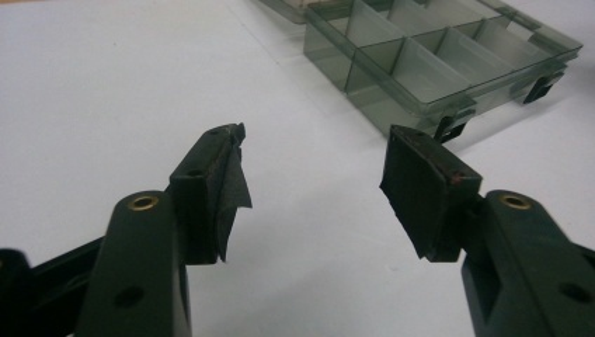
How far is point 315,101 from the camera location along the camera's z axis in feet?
0.755

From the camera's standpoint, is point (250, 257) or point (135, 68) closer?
point (250, 257)

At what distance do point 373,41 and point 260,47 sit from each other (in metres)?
0.097

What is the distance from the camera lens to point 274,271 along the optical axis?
0.485 feet

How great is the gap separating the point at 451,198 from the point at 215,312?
0.109 meters

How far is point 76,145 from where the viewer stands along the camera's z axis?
0.178m

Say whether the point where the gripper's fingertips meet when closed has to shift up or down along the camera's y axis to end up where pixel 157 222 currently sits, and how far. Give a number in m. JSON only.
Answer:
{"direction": "down", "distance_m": 0.017}

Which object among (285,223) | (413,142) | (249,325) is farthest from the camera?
(285,223)

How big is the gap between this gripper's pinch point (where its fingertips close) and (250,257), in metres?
0.071

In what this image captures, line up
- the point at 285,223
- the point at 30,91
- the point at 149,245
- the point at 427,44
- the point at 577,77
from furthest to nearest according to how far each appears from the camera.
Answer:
the point at 577,77, the point at 427,44, the point at 30,91, the point at 285,223, the point at 149,245

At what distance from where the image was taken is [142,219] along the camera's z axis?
6.9cm

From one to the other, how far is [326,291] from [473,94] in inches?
6.19

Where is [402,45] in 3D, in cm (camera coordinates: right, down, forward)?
(7.8, -9.2, 22.6)

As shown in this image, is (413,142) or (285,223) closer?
(413,142)

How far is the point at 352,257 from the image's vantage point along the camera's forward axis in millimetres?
158

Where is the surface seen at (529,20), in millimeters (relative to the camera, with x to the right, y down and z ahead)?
(211, -135, 275)

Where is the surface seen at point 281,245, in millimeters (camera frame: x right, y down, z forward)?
(-9, 39, 157)

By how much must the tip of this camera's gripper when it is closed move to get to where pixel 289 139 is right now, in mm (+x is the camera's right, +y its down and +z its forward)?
(-10, -15, 96)

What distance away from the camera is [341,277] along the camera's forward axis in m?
0.151

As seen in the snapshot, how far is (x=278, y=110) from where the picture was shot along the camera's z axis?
219 millimetres

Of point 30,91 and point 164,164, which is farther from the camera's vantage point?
point 30,91

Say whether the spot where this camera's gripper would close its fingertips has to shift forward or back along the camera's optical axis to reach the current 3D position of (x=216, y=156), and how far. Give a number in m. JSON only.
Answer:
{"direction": "back", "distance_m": 0.021}

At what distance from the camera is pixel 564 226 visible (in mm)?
189

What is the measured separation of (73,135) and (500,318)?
219mm

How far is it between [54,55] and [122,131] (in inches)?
3.94

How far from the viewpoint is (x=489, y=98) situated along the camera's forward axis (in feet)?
0.735

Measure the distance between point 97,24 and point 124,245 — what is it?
10.75 inches
